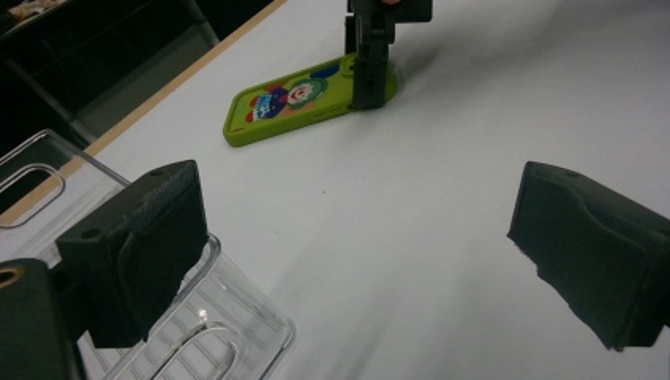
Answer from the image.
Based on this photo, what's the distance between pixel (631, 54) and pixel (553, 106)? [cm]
6.7 cm.
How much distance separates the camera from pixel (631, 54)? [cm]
21.8 cm.
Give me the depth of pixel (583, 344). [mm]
127 mm.
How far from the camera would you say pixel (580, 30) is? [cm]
25.1 cm.
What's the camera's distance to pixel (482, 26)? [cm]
29.9 cm.
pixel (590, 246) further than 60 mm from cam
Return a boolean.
True
